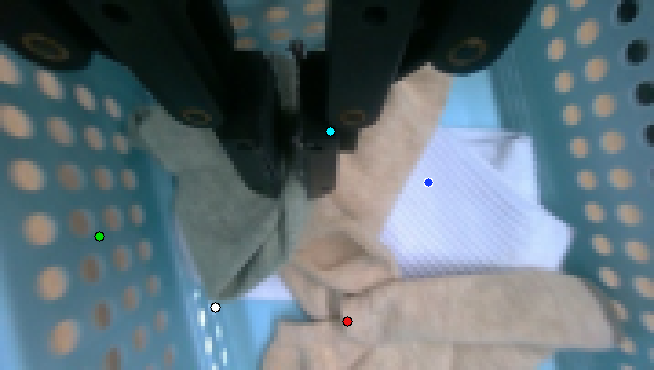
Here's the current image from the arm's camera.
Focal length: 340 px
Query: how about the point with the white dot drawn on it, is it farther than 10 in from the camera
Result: No
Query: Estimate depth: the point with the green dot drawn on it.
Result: Around 4.5 in
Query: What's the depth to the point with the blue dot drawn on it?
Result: Around 5.9 in
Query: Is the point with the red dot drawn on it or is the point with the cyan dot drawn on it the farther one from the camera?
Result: The point with the red dot drawn on it
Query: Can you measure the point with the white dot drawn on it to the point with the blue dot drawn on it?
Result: Around 4.5 in
